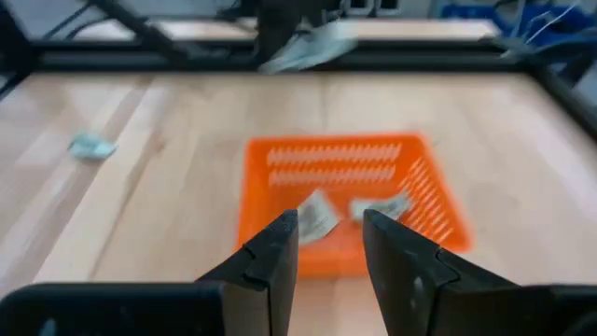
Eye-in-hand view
Can you say whether the gripper must move left to come in line with the orange bin near column 357, row 166, which is not moving? Reply YES or NO.
NO.

If someone slid the orange bin near column 357, row 166 over to the paper near column 318, row 217, would it travel up or down in the frame?
down

